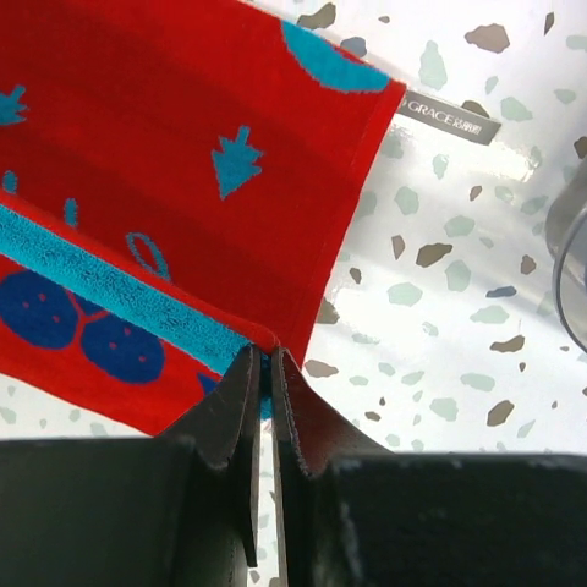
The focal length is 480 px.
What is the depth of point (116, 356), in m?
0.306
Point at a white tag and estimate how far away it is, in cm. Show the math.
Pixel: (448, 118)
Endpoints: (403, 100), (494, 135)
Apparent size = √((494 − 403)² + (135 − 100)²) = 97 px
Actual size ≈ 5.0 cm
Depth = focal length × actual size ÷ apparent size = 480 × 5.0 ÷ 97 = 24.7 cm
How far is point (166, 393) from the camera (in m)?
0.312
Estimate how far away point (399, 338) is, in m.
0.287
